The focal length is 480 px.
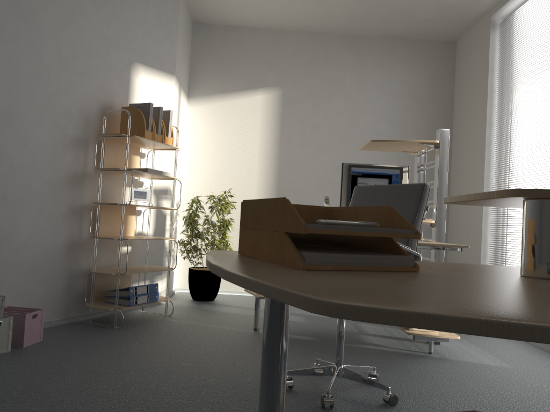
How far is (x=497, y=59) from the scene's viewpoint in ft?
15.1

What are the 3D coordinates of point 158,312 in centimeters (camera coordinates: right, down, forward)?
(-98, 89, 400)

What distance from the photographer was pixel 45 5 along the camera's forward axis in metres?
3.19

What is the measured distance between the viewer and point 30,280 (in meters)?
3.16

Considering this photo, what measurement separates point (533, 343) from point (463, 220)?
65.0 inches

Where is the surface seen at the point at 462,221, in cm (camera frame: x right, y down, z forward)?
(197, 16, 500)

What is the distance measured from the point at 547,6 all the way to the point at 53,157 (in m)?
3.96

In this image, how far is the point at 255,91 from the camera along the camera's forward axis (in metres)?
5.32

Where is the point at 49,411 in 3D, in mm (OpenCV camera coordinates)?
(-901, 822, 1900)

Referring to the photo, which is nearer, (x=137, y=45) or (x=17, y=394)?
(x=17, y=394)

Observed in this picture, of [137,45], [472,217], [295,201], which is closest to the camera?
[137,45]

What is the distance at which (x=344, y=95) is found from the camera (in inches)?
211

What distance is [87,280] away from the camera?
3.61 metres

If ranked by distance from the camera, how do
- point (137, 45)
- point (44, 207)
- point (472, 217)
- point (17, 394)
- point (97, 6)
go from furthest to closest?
point (472, 217)
point (137, 45)
point (97, 6)
point (44, 207)
point (17, 394)

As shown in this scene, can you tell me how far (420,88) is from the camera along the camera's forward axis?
5.39 m

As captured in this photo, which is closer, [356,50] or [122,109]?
[122,109]

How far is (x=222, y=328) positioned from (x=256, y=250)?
279 centimetres

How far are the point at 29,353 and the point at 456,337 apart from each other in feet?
8.46

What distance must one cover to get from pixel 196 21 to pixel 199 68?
0.51 m

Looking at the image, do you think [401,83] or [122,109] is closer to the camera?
[122,109]

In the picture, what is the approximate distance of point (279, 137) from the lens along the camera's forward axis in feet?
17.4

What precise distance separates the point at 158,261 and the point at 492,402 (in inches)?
118

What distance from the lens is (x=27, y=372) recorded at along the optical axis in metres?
2.35
